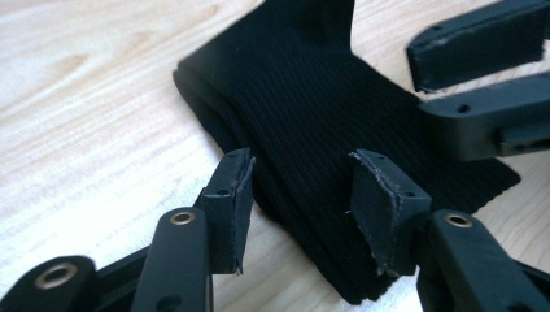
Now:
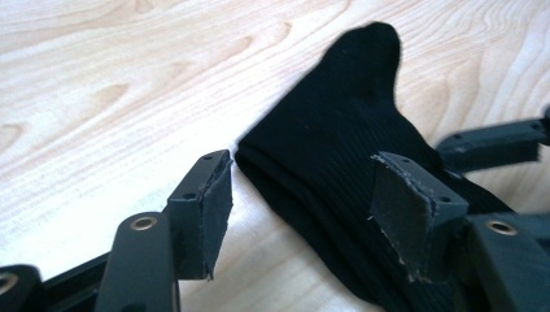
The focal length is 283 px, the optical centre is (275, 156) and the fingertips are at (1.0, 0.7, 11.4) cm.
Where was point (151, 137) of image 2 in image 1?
[109, 104]
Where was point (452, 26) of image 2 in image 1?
out of view
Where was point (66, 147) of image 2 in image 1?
[19, 116]
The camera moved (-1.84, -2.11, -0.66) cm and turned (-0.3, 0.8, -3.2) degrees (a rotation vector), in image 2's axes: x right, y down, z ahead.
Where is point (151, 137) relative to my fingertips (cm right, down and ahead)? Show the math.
Same point in image 1: (109, 104)
Lens distortion: small
With the camera's turn undone = (109, 104) rotated by (0.3, -0.8, 3.2) degrees = (107, 93)
Disparity in x = 107 - 151 = -44 px
Pixels from centre = 107 - 275 = -168 px
Depth = (focal length * move right - pixels from centre * move ahead) / disparity = (283 * (-1.84) - (-168) * (-0.66)) / (-44) = (-520.72 - 110.88) / (-44) = -631.6 / (-44) = 14.4 cm
Right of the camera = (x - centre x) * depth / focal length = (151 - 275) * 14.4 / 283 = -6.3 cm
Down from the camera = (y - centre y) * depth / focal length = (137 - 156) * 14.4 / 283 = -1.0 cm
From the fingertips = (right, down, depth) - fingertips = (-6.3, -1.0, 14.4) - (1.0, 0.7, 11.4) = (-7.3, -1.7, 3.0) cm
Between the fingers? no
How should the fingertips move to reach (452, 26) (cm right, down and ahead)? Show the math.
Same point in image 1: out of view, so can't triangulate
Depth: about 23.2 cm
Right of the camera: about 14.7 cm
Down from the camera: about -10.8 cm
From the fingertips = (right, down, depth) - fingertips = (14.7, -10.8, 23.2) - (1.0, 0.7, 11.4) = (13.7, -11.5, 11.8) cm
Between the fingers? no
